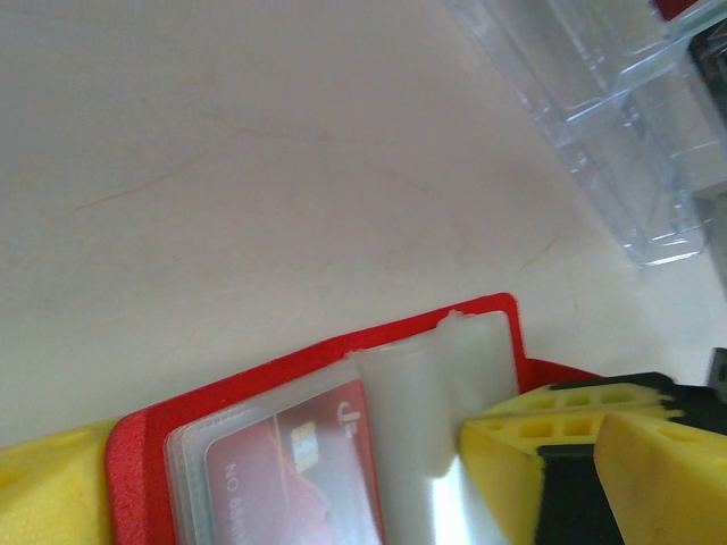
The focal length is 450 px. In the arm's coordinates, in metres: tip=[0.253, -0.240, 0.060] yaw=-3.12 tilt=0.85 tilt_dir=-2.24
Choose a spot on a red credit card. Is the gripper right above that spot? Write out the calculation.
Red credit card: at (291, 481)
Spot straight below the gripper: (302, 419)
Error right in the picture ≈ -0.003 m
Error up in the picture ≈ -0.015 m
Picture right, in the arm's axes = (cos(yaw), sin(yaw)) = (cos(-3.12), sin(-3.12)) = (-1.000, -0.022)
Picture up, in the arm's axes = (-sin(yaw), cos(yaw)) = (0.022, -1.000)
Move = error right × picture right + error up × picture up = -0.003 × (-1.000, -0.022) + (-0.015) × (0.022, -1.000) = (0.003, 0.015) m
Goal = tip + move = (0.253, -0.240) + (0.003, 0.015) = (0.256, -0.225) m
Distance to move = √(0.003² + 0.015²) = 0.015 m
Lined up (within 0.02 m)? 0.015 < 0.02, so yes
